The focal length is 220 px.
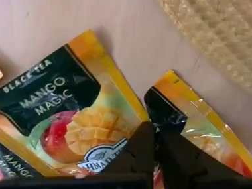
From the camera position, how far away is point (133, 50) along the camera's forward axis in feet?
0.273

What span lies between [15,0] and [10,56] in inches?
0.88

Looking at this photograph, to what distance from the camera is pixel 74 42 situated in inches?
3.28

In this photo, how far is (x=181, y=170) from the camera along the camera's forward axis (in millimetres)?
65

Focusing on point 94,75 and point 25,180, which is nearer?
point 25,180

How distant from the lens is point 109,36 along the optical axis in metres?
0.081

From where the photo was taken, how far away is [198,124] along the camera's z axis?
9.7cm

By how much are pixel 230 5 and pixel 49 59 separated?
0.070m

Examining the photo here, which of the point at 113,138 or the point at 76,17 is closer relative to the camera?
the point at 76,17

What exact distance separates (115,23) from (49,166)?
8.1 centimetres

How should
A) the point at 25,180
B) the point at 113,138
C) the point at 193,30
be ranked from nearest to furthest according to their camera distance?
the point at 25,180 → the point at 193,30 → the point at 113,138

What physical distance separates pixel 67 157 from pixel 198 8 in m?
0.090

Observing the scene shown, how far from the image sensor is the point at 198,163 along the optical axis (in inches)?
2.54

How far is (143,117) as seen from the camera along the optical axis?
9.8 cm

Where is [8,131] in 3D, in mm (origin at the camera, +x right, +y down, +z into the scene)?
(-57, 18, 107)

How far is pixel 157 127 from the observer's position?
0.098m

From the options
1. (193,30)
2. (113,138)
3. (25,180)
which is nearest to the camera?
(25,180)

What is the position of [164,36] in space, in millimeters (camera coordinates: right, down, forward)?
(15, -21, 79)

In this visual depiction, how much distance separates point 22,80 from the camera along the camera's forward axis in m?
0.093

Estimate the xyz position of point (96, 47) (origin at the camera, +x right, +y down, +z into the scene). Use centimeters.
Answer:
(-1.1, -1.8, 8.4)

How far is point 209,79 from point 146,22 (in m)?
0.034

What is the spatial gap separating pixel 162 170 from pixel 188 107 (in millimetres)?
29

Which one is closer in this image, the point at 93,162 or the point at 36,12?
the point at 36,12
